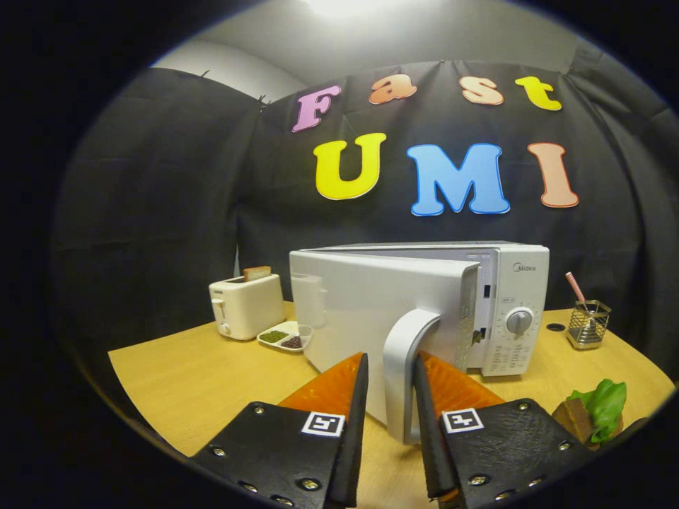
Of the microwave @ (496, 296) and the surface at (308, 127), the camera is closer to the microwave @ (496, 296).
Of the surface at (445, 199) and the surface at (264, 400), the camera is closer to the surface at (264, 400).
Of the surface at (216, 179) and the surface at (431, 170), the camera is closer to the surface at (431, 170).
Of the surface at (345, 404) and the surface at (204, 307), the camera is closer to the surface at (345, 404).
